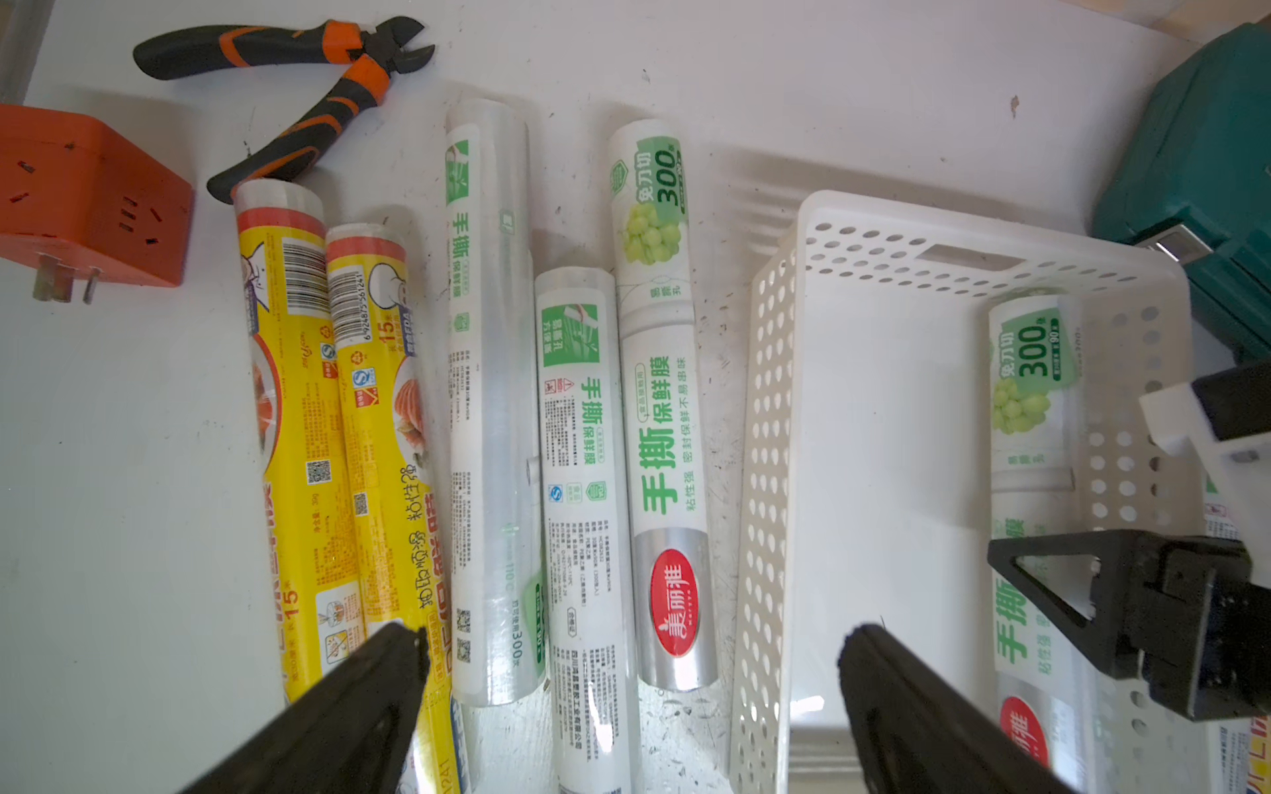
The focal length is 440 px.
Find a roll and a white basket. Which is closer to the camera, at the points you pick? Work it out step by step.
Roll: pixel (496, 527), depth ~ 22.6 cm
White basket: pixel (876, 290), depth ~ 32.4 cm
Comparison: 22.6 < 32.4
Closer to the camera: roll
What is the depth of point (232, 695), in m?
0.24
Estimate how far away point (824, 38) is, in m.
0.34
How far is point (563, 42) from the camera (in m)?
0.31
